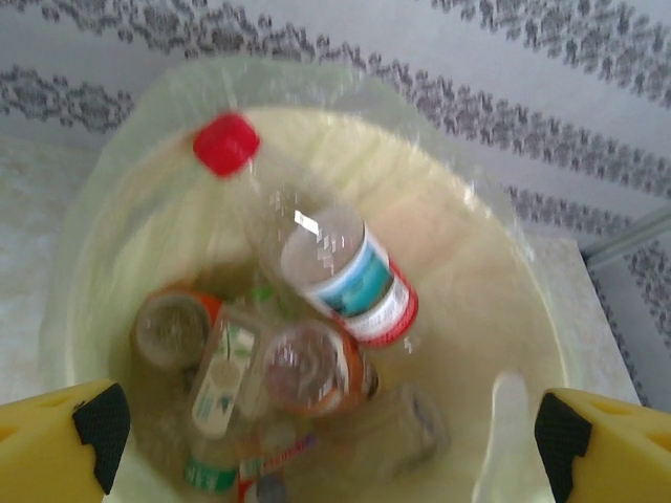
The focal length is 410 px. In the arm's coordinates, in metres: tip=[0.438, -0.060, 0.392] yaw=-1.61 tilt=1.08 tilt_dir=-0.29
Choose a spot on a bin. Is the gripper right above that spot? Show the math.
Bin: pixel (477, 241)
Going straight down, the gripper lands at: (176, 479)
Offset right in the image ~ 0.152 m
Offset up in the image ~ 0.141 m
Image right, in the arm's axes = (cos(yaw), sin(yaw)) = (cos(-1.61), sin(-1.61)) = (-0.039, -0.999)
Image up, in the arm's axes = (-sin(yaw), cos(yaw)) = (0.999, -0.039)
Move = offset right * image right + offset up * image up = 0.152 * (-0.039, -0.999) + 0.141 * (0.999, -0.039) = (0.135, -0.157) m
Goal = tip + move = (0.438, -0.060) + (0.135, -0.157) = (0.573, -0.217) m
Distance to move = sqrt(0.135**2 + (-0.157)**2) = 0.207 m
Lined up (within 0.02 m)? 0.207 >= 0.02, so no
